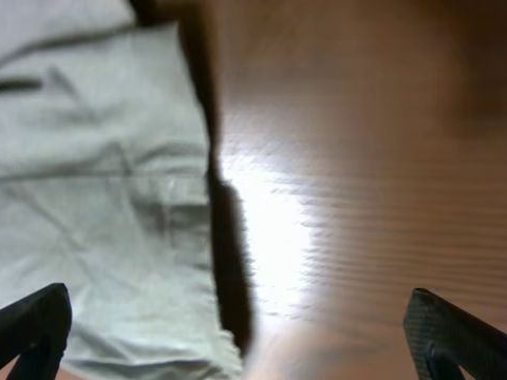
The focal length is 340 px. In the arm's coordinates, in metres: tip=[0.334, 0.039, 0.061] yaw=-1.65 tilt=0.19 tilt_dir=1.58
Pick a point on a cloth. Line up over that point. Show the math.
Cloth: at (56, 190)
Going straight down, the gripper lands at: (269, 194)
Gap right in the picture ≈ -0.120 m
Gap up in the picture ≈ -0.012 m
Picture right, in the arm's axes = (cos(yaw), sin(yaw)) = (cos(-1.65), sin(-1.65)) = (-0.079, -0.997)
Picture up, in the arm's axes = (-sin(yaw), cos(yaw)) = (0.997, -0.079)
Move = gap right * picture right + gap up * picture up = -0.120 * (-0.079, -0.997) + (-0.012) * (0.997, -0.079) = (-0.002, 0.121) m
Goal = tip + move = (0.334, 0.039) + (-0.002, 0.121) = (0.332, 0.160) m
Length of the move = sqrt((-0.002)^2 + 0.121^2) = 0.121 m
Lined up to begin with (within 0.02 m)? 0.121 >= 0.02, so no
